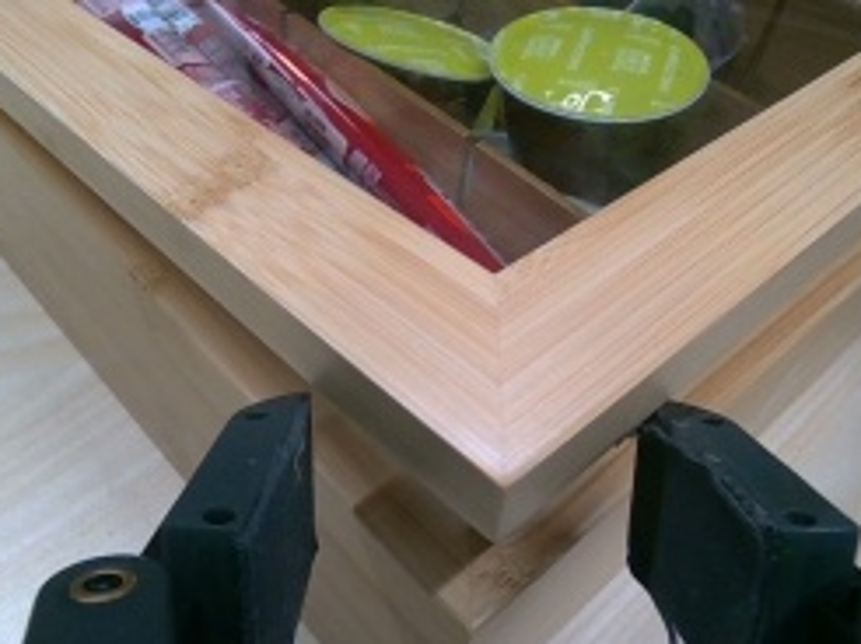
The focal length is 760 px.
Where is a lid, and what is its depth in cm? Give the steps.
Position in the image: (596, 64)
Endpoints: (495, 64), (708, 64)
Size in the image = 708 - 495 = 213 px
True size ≈ 5.2 cm
Depth = focal length · true size / size in the image = 760 · 5.2 / 213 = 18.6 cm
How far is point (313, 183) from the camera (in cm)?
10.8
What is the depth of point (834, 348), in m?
0.211
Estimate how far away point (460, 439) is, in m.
0.081
